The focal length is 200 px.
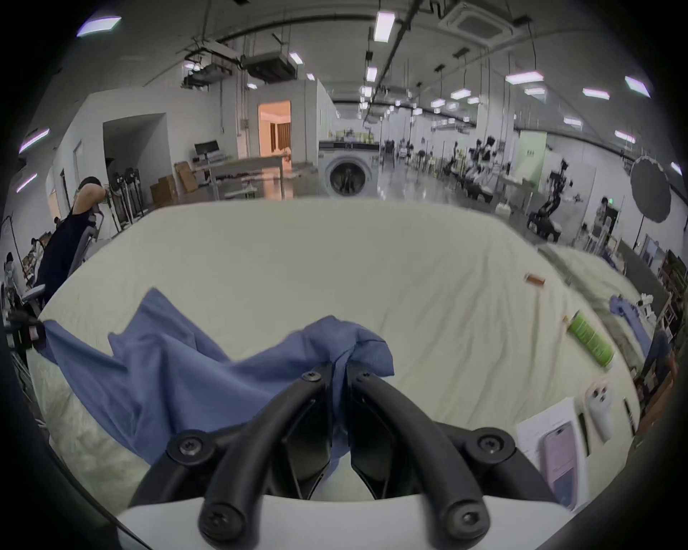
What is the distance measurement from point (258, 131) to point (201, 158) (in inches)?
85.44

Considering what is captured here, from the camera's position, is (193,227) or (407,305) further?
(193,227)

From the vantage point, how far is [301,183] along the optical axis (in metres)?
4.188

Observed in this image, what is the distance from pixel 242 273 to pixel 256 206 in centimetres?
50.2

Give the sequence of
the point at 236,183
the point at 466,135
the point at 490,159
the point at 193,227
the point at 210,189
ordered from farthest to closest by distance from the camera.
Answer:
the point at 466,135
the point at 236,183
the point at 210,189
the point at 490,159
the point at 193,227

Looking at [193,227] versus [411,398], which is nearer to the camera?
[411,398]

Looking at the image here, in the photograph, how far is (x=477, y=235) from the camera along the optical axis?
0.613 meters

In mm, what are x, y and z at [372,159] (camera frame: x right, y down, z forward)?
(271, -1116, 1738)

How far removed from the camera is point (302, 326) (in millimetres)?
300

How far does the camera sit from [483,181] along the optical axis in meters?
3.737

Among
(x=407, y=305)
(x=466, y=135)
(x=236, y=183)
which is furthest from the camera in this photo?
(x=466, y=135)

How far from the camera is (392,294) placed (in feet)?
1.186

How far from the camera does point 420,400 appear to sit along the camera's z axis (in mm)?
211

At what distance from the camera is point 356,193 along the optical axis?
1.984 metres

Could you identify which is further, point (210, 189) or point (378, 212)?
point (210, 189)

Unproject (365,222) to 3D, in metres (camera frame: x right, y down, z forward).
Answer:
(0.067, -0.170, 0.630)

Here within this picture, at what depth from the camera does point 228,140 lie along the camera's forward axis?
4.788 meters

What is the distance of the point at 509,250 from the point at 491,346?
0.477 m

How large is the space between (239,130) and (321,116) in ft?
9.128

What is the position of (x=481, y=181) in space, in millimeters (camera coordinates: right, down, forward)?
(3186, -2175, 3693)

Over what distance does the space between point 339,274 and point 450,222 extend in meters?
0.540

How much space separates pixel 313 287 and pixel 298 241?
188 millimetres

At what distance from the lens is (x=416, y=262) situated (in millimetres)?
448
